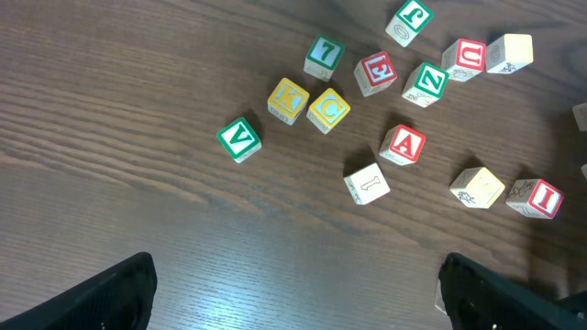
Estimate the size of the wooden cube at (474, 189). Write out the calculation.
Actual size ≈ 4.0 cm
Opposite edges: (462, 203), (491, 173)
Size in the image = sqrt((491 - 462)^2 + (203 - 173)^2) = 42 px
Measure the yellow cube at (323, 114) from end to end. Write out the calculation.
Actual size ≈ 3.7 cm
Opposite edges: (314, 124), (341, 97)
Size in the image = sqrt((341 - 314)^2 + (124 - 97)^2) = 38 px
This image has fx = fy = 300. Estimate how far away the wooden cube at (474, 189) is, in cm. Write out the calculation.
Distance from the camera = focal length * actual size / size in the image = 300 * 4.0 / 42 = 28.6 cm
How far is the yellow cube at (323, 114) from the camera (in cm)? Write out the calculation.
Distance from the camera = focal length * actual size / size in the image = 300 * 3.7 / 38 = 29.2 cm
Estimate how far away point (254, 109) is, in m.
0.309
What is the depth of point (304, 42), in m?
0.320
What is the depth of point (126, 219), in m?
0.289
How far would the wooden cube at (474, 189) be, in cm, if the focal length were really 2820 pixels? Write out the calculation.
Distance from the camera = focal length * actual size / size in the image = 2820 * 4.0 / 42 = 268.6 cm
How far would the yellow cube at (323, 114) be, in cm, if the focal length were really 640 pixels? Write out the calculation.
Distance from the camera = focal length * actual size / size in the image = 640 * 3.7 / 38 = 62.3 cm
